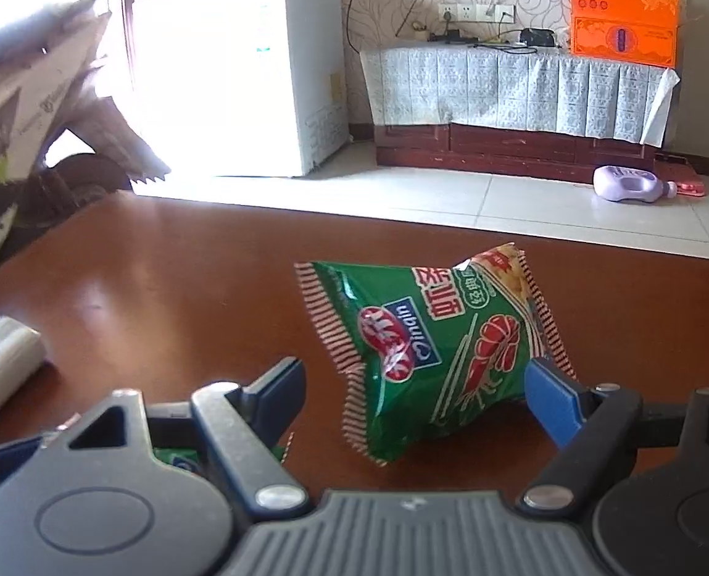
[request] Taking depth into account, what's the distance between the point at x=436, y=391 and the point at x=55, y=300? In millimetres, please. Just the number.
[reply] 387
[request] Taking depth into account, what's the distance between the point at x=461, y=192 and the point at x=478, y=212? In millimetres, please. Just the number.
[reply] 178
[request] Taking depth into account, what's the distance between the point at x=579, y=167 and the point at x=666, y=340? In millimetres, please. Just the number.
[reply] 1609
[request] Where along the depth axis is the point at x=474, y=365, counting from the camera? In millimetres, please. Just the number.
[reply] 200
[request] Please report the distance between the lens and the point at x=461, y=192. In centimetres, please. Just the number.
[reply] 165.6
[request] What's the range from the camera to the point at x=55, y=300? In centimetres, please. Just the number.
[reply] 38.7
